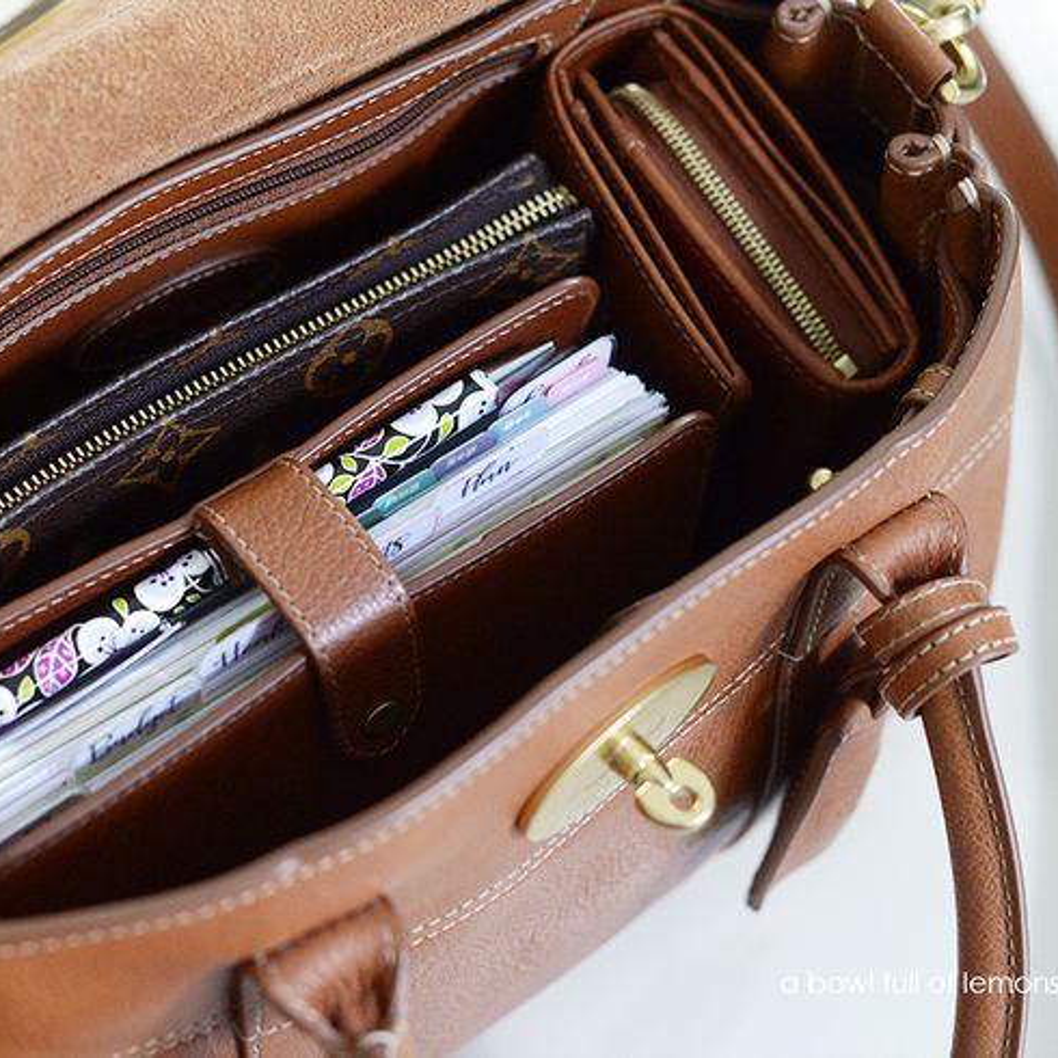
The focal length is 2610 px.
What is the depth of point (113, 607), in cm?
56.2
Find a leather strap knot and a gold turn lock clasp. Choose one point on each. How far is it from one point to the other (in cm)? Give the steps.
Leather strap knot: at (933, 640), depth ≈ 56.4 cm
Gold turn lock clasp: at (631, 765), depth ≈ 55.4 cm
Difference in the image plane ≈ 7.1 cm
Depth difference = 56.4 − 55.4 = 1.0 cm
Total distance = √(difference in the image plane² + depth difference²) = √(7.1² + 1.0²) = 7.2 cm
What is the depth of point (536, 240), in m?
0.620
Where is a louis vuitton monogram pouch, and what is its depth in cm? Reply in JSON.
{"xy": [115, 467], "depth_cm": 57.8}
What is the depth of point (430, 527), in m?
0.590
